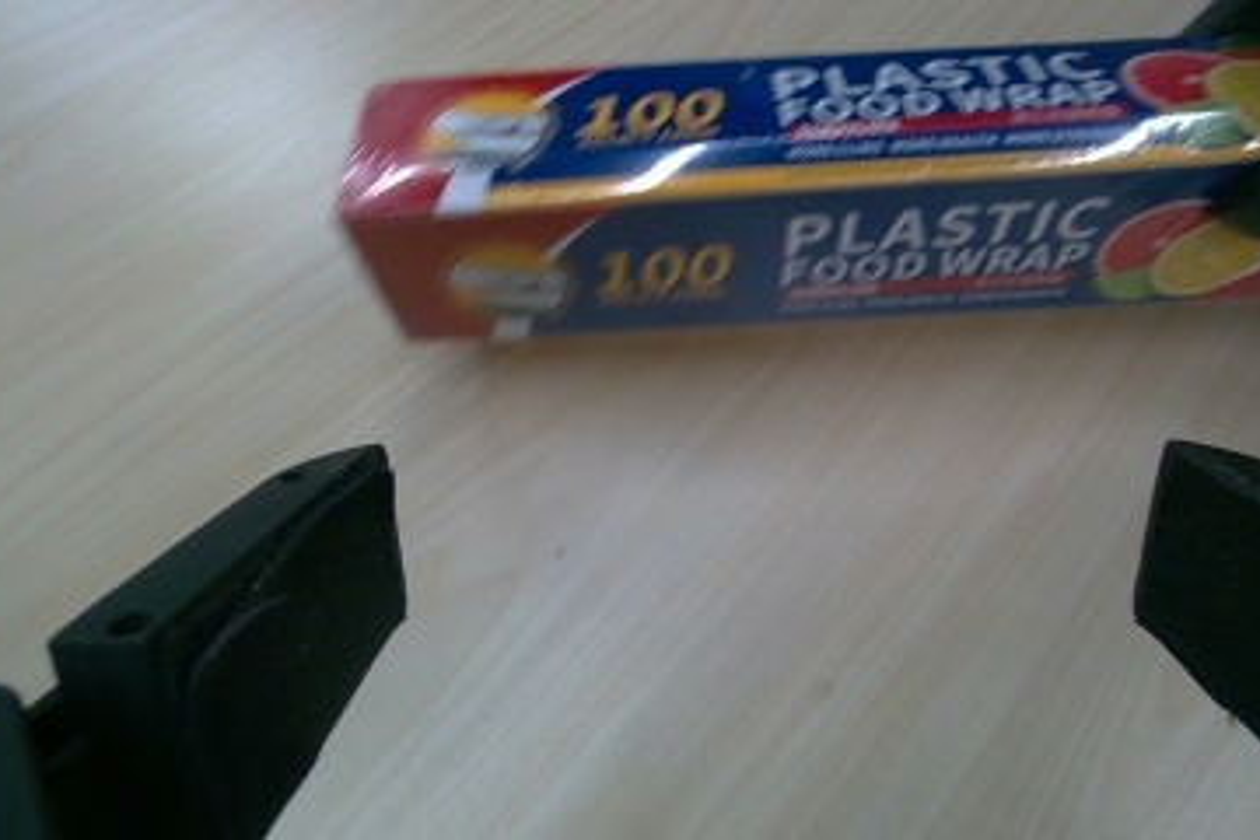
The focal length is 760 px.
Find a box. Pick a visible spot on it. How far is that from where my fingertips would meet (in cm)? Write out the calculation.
Where the fingertips would meet: at (758, 470), depth ≈ 11.4 cm
Box: at (803, 187), depth ≈ 18.6 cm
Forward = object depth - fingertip depth = 18.6 - 11.4 = 7.2 cm
Right of the fingertips ≈ 1.7 cm
Down from the fingertips ≈ -6.5 cm
Straight-line distance = √(forward² + right² + down²) = √(7.2² + 1.7² + (-6.5)²) = 9.8 cm
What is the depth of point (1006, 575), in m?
0.23
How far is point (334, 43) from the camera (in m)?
0.32
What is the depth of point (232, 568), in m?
0.06
